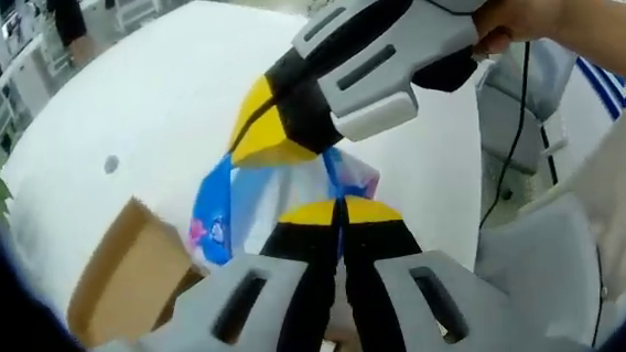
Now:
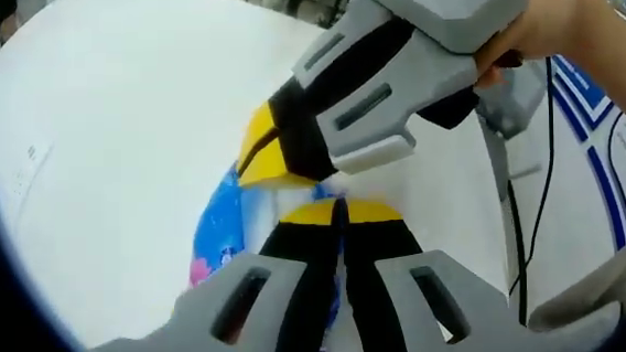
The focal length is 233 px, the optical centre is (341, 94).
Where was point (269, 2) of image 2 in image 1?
hidden
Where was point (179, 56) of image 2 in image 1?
[280, 49]
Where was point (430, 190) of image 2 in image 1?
[422, 108]
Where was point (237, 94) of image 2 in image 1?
hidden
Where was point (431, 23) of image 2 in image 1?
moved
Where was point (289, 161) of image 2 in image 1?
moved
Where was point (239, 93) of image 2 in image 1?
hidden
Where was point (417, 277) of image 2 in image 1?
on the gripper
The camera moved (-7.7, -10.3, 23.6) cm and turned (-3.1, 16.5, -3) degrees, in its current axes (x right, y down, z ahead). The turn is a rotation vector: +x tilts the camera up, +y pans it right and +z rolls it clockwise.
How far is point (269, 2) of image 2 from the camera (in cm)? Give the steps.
Same point in image 1: hidden, so can't triangulate
Depth by eye ≈ 185.9 cm
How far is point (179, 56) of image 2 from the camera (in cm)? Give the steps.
Same point in image 1: (280, 49)
Lens distortion: too large to triangulate
Depth by eye ≈ 26.3 cm
